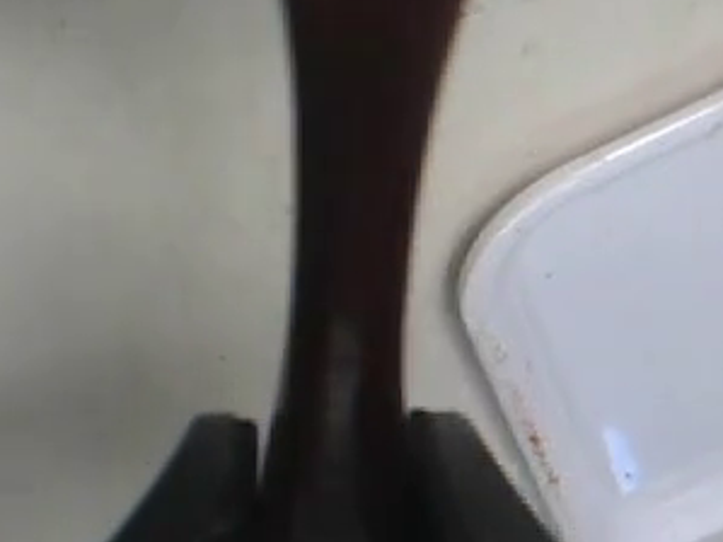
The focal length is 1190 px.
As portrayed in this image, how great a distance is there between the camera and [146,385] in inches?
9.57

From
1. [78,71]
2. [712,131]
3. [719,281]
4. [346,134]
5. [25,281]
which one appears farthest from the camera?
[719,281]

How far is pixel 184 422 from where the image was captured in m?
0.26

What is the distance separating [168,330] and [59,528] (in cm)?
6.8

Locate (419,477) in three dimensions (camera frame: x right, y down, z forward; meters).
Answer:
(0.005, 0.018, 0.104)

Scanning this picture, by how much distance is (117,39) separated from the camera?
0.581ft

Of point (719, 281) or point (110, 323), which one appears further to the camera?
point (719, 281)

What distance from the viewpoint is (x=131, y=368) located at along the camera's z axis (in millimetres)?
238

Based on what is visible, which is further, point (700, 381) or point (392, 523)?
point (700, 381)

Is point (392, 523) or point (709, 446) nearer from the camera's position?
point (392, 523)

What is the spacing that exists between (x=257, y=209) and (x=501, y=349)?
0.241 ft

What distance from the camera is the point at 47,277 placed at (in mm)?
211

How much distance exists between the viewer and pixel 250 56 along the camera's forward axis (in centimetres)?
18.8

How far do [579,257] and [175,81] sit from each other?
106mm

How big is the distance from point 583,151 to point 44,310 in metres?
0.11

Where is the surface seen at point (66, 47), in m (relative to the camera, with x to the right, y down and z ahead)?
(-0.044, -0.033, 0.175)

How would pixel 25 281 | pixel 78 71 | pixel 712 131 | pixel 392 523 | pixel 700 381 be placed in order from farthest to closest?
pixel 700 381
pixel 712 131
pixel 25 281
pixel 78 71
pixel 392 523

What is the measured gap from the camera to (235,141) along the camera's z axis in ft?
0.66

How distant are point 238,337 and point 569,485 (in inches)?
4.78

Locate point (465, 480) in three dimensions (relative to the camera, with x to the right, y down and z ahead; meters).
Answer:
(0.009, 0.017, 0.101)

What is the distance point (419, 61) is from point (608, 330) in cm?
20.5

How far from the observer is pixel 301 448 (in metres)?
0.11

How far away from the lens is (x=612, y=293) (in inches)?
10.62
